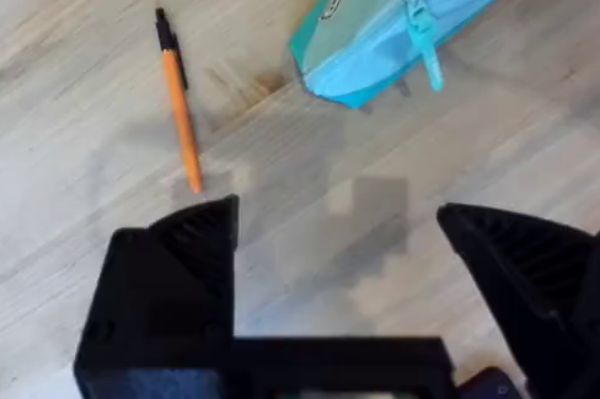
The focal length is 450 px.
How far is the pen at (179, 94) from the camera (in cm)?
35.0
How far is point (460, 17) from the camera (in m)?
0.32
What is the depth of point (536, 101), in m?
0.36
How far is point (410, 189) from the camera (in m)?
0.36
